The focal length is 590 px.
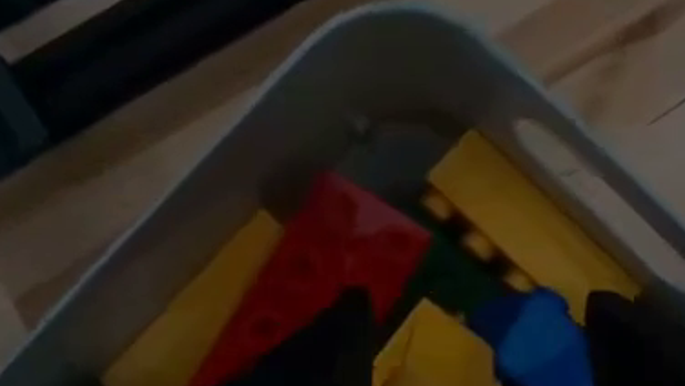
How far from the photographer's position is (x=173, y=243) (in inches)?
5.24

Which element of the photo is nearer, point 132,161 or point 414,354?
point 414,354

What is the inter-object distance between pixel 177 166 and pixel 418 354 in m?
0.113

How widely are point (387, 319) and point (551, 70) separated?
0.104 m

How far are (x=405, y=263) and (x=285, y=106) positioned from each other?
0.152 feet

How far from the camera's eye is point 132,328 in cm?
15.2

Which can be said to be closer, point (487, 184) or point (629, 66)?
point (487, 184)

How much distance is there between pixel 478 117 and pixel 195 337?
3.64 inches

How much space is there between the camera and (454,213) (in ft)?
0.513

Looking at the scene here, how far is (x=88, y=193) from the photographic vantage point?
8.15 inches

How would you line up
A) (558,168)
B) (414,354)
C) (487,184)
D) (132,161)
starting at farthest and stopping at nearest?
1. (132,161)
2. (558,168)
3. (487,184)
4. (414,354)

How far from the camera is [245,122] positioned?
116mm

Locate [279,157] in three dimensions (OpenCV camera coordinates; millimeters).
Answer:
(-14, -8, 143)

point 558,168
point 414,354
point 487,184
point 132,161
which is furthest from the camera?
point 132,161

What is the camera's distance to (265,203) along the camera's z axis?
157mm

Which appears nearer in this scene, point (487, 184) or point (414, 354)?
point (414, 354)

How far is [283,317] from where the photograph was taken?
141 millimetres

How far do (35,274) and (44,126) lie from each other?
0.052m

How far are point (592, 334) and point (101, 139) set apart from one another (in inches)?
6.69

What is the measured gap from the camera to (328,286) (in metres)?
0.141

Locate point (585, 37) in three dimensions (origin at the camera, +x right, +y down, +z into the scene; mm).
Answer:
(81, -52, 189)

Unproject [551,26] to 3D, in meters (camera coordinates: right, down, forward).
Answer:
(0.069, -0.056, 0.190)

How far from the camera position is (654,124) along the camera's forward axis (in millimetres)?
183
